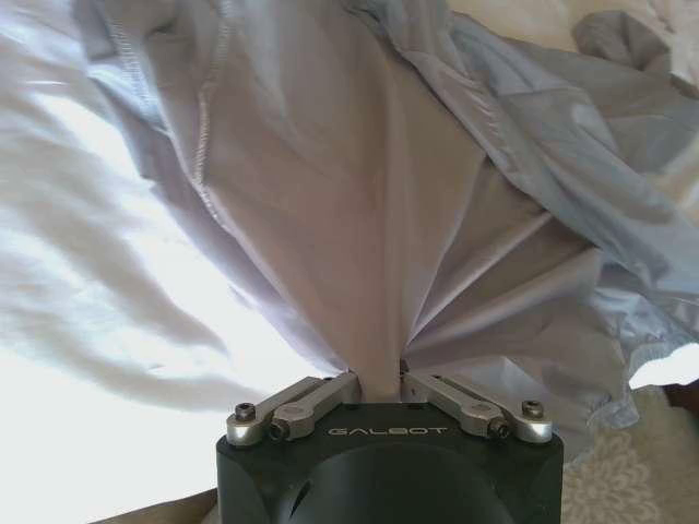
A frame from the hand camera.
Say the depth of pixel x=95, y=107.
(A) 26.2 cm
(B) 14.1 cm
A
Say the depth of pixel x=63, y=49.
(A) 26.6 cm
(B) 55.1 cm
A
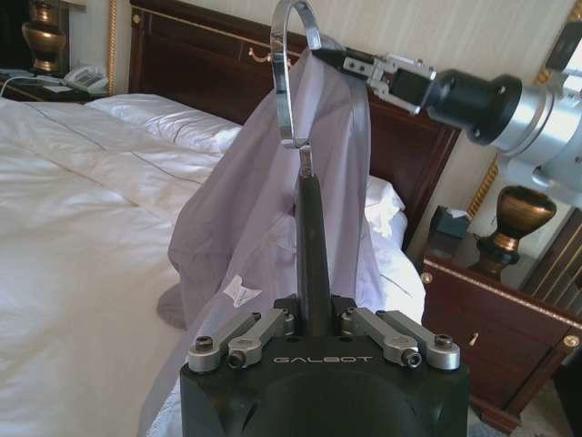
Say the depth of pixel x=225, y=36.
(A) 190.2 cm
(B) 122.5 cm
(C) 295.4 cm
A
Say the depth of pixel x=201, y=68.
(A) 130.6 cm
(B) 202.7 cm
B
